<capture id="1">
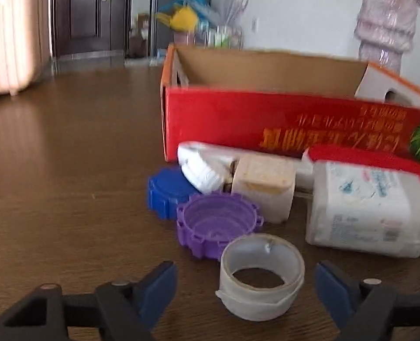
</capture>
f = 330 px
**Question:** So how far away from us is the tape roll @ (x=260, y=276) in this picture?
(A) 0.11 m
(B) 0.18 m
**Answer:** B

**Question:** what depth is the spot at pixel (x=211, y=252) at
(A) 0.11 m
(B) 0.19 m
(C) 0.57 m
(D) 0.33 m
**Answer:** B

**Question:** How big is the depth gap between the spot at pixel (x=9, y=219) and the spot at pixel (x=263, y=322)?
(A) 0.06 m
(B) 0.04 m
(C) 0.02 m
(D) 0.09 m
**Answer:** A

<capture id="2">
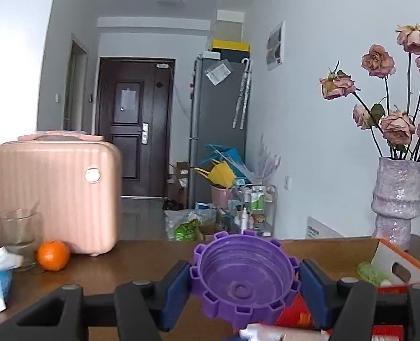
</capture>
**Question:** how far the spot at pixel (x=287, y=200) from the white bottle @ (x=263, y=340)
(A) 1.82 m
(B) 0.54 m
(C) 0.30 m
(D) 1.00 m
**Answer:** A

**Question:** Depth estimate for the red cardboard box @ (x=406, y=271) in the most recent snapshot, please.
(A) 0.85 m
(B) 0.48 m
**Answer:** B

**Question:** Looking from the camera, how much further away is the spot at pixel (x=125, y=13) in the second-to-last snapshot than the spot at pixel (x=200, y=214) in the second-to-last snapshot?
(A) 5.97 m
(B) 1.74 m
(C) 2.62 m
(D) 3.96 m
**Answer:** D

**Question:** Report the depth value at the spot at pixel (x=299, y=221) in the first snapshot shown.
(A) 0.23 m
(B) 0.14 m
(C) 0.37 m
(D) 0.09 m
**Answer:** A

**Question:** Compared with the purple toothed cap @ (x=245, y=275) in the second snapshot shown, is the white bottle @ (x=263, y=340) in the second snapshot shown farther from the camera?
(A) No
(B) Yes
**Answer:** B

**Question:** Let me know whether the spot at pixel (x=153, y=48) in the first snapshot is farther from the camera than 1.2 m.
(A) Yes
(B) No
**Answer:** A

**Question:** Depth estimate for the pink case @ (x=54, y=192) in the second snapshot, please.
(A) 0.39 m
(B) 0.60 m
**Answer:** B

